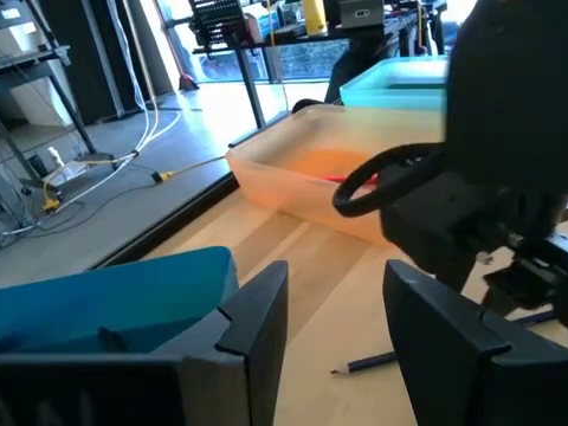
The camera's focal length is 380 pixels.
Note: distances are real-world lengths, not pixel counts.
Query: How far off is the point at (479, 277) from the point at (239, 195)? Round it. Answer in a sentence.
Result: Taking depth into account, the point at (239, 195) and the point at (479, 277) are 13 inches apart.
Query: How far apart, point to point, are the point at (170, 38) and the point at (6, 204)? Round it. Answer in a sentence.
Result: The distance separating the point at (170, 38) and the point at (6, 204) is roughly 116 inches.
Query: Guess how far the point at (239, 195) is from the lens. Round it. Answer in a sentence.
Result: The point at (239, 195) is at a depth of 22 inches.
